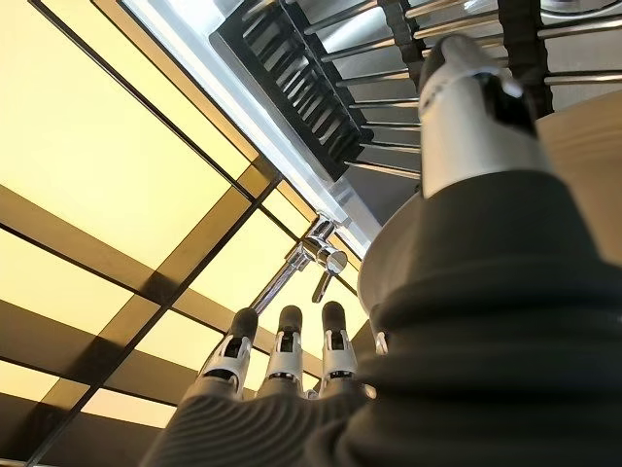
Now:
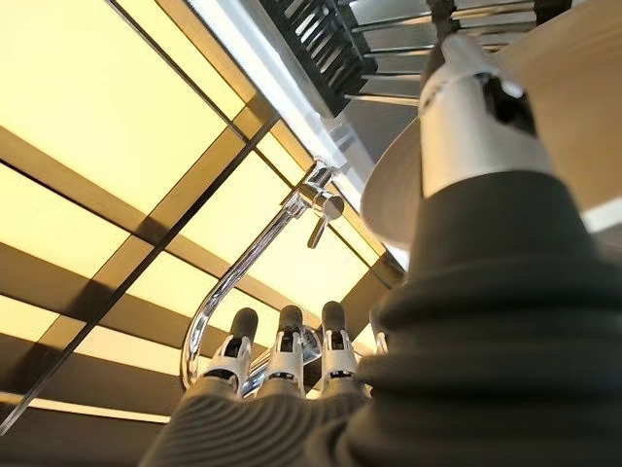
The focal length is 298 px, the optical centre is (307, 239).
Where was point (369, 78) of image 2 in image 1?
[366, 146]
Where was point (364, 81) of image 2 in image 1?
[362, 148]
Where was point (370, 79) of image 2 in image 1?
[367, 147]
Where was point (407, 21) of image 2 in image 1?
[400, 104]
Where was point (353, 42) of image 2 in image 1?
[350, 116]
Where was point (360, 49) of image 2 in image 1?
[356, 121]
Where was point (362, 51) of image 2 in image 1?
[359, 123]
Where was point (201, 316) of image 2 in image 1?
hidden
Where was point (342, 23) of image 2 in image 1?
[340, 101]
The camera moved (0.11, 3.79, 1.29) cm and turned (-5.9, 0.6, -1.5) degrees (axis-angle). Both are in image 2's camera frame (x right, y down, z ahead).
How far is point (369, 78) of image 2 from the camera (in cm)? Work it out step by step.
In image 1: (366, 146)
Lens distortion: small
Corrected for the turn = (366, 146) rotated by (5.9, -0.6, 1.5) degrees = (368, 113)
Disparity in y = 113 - 78 = 35 px
Pixels from centre = 113 - 239 = -126 px
Depth = (focal length * move down - pixels from centre * move ahead) / disparity = (298 * 3.79 - (-126) * 1.29) / 35 = (1129.42 - (-162.54)) / 35 = 1291.96 / 35 = 36.9 cm
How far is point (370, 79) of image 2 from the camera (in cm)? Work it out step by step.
In image 1: (367, 147)
Lens distortion: small
Corrected for the turn = (367, 147) rotated by (5.9, -0.6, 1.5) degrees = (369, 114)
Disparity in y = 114 - 79 = 35 px
Pixels from centre = 114 - 239 = -125 px
Depth = (focal length * move down - pixels from centre * move ahead) / disparity = (298 * 3.79 - (-125) * 1.29) / 35 = (1129.42 - (-161.25)) / 35 = 1290.67 / 35 = 36.9 cm
